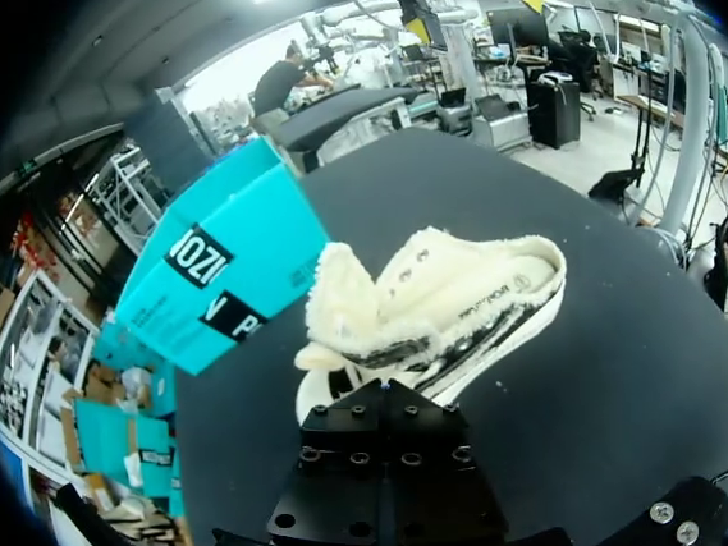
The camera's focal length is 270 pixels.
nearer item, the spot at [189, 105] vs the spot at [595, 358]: The spot at [595, 358].
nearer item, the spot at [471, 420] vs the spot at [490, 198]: The spot at [471, 420].
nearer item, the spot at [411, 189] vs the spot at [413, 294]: The spot at [413, 294].
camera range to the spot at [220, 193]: 0.566 metres.
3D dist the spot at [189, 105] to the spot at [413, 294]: 5.743 metres.
